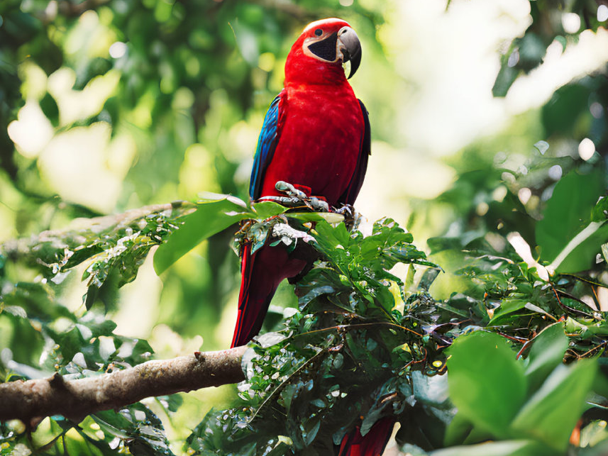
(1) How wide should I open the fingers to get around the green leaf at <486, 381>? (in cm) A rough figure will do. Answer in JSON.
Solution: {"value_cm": 9}
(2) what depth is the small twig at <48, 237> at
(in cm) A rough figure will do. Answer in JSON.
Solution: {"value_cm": 174}
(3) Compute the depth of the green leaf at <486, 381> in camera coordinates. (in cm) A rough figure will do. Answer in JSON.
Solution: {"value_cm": 88}
